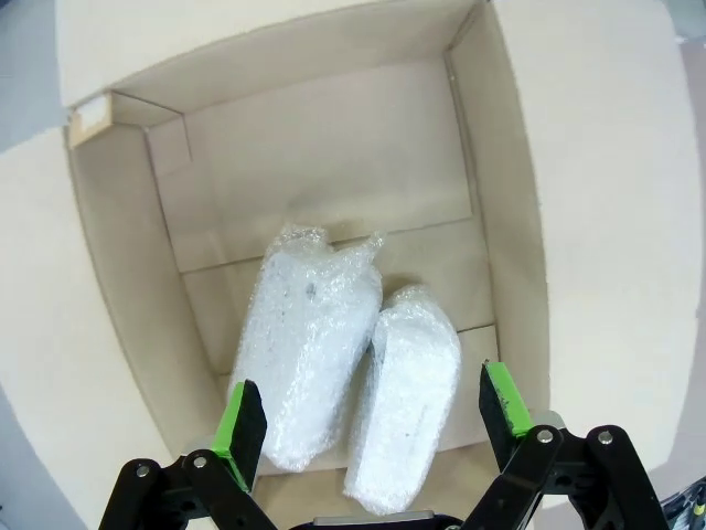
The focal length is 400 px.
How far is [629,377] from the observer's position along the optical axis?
0.678 feet

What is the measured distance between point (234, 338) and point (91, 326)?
131 mm

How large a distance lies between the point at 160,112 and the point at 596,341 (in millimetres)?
328

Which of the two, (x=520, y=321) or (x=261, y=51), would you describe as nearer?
(x=261, y=51)

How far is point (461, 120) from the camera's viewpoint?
0.265 m

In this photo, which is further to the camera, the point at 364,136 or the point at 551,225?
the point at 364,136

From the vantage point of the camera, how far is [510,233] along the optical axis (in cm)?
23.8

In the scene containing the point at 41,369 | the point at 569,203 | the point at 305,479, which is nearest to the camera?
the point at 569,203

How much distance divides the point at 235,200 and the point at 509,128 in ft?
0.661

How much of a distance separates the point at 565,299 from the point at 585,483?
0.134m

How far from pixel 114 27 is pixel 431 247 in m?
0.264

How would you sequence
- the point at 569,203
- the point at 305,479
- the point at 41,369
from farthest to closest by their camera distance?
1. the point at 305,479
2. the point at 41,369
3. the point at 569,203

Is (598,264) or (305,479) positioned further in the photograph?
(305,479)

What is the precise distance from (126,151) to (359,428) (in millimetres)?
263

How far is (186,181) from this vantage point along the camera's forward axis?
0.292 metres

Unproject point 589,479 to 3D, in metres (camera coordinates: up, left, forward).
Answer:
(-0.055, -0.063, 0.081)

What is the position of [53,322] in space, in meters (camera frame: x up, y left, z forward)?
(-0.035, 0.192, 0.205)

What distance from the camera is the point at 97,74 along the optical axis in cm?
17.4

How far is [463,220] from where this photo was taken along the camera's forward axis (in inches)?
11.46

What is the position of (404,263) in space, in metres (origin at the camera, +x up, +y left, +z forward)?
(0.005, -0.040, 0.302)

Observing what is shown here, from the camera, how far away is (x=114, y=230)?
0.755ft

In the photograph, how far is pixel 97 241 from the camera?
8.27 inches

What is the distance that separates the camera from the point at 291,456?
0.258 meters
